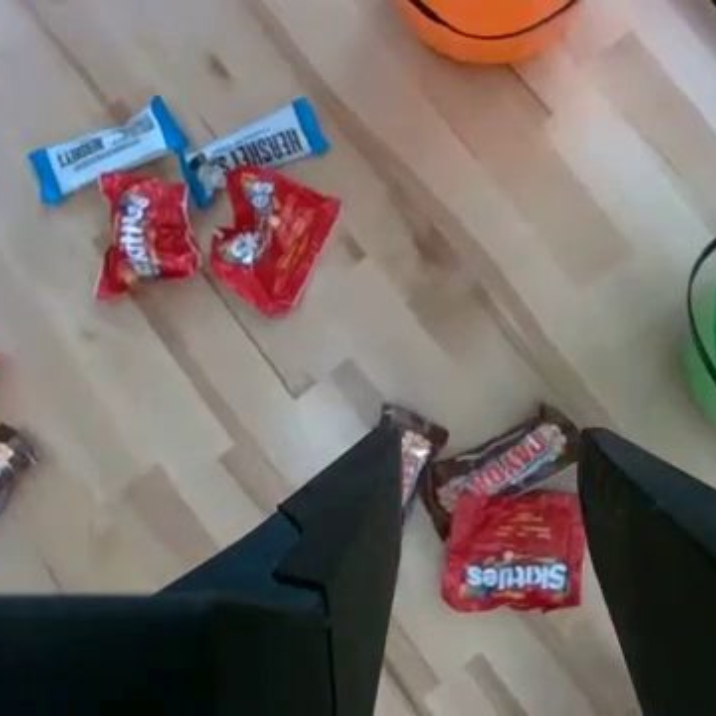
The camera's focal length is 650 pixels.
Q: To separate the dark brown candy bar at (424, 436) from the red packet at (265, 249) by inserting the gripper between them, on which side of the red packet at (265, 249) does it enter in the image, left or right?
(A) right
(B) left
A: A
Q: If a scanner read the photo column by column starting from the right, which would it reach first: the red packet at (265, 249) or the dark brown candy bar?
(A) the red packet
(B) the dark brown candy bar
A: B
Q: If paint floods the photo upward from the bottom, does the dark brown candy bar stay clear of it longer than the red packet at (265, 249)?
(A) no
(B) yes
A: A
